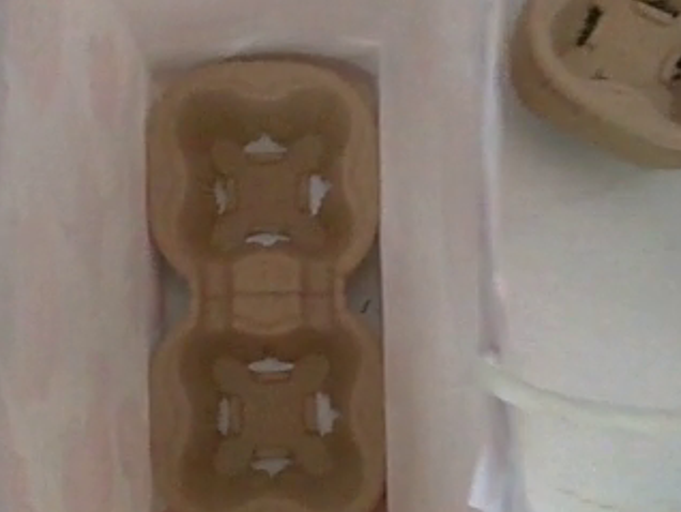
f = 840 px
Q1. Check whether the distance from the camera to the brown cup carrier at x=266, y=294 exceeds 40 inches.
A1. Nope

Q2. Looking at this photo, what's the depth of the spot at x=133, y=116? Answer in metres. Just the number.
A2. 0.357

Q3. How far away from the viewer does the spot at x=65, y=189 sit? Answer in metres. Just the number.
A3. 0.270

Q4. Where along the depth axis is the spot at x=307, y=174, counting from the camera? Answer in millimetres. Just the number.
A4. 421

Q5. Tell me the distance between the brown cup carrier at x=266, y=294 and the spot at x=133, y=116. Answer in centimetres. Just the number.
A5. 9.7

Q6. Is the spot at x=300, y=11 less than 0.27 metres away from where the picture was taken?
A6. Nope

